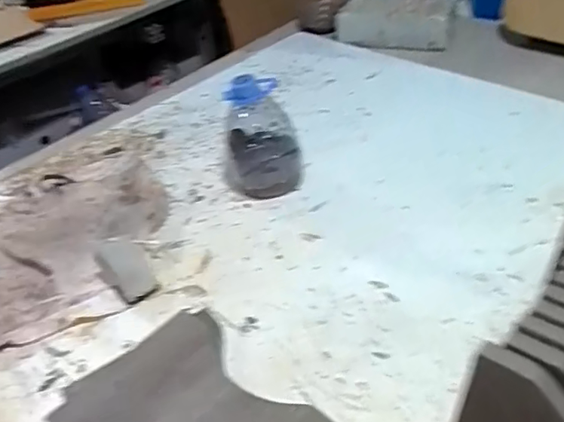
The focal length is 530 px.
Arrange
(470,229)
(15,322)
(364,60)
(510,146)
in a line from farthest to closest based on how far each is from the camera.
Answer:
(364,60), (510,146), (470,229), (15,322)

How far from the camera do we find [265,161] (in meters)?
0.649

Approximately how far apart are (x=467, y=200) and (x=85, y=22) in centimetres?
129.1

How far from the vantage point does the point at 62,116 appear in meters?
1.790

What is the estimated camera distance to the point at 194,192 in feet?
2.328

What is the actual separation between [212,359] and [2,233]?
375 millimetres

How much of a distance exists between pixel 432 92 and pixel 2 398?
0.674 metres

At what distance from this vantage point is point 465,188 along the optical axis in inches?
25.73

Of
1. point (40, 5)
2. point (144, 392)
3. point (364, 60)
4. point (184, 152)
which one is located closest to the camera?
point (144, 392)

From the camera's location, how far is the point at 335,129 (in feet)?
2.577

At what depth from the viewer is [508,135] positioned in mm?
704

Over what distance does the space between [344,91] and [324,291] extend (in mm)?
423

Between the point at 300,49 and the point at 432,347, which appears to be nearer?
the point at 432,347

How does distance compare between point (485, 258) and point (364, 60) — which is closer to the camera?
point (485, 258)

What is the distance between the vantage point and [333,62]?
982 mm

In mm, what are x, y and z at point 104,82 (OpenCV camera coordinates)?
(-647, -469, 1929)

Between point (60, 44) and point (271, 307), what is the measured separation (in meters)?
1.175

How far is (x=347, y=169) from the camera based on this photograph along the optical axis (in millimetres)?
696

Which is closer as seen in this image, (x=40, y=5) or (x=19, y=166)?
(x=19, y=166)

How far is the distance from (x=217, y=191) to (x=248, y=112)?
0.114 meters

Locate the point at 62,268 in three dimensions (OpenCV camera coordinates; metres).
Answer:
(-0.253, 0.066, 0.608)

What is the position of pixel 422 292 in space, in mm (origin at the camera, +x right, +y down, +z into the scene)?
(141, 82, 532)

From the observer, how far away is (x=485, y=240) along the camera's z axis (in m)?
0.587
